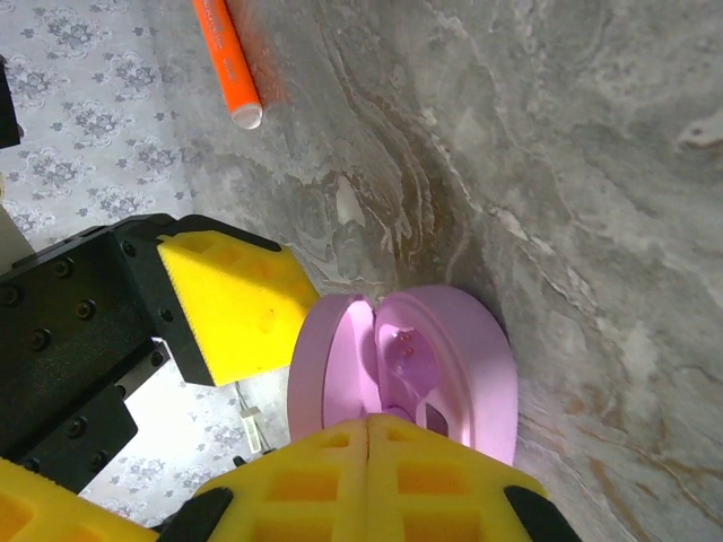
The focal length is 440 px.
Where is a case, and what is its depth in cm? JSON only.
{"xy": [475, 374], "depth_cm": 8.7}
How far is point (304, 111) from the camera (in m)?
0.169
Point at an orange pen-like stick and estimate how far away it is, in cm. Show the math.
Location: (227, 62)
Edges: (214, 67), (244, 57)
Apparent size = √((244 - 214)² + (67 - 57)²) = 32 px
Real size ≈ 1.6 cm
Distance from the camera = focal length × real size / apparent size = 440 × 1.6 / 32 = 22.0 cm
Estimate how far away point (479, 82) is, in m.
0.086
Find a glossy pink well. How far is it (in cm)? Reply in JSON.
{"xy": [401, 351], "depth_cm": 10.5}
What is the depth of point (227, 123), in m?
0.294
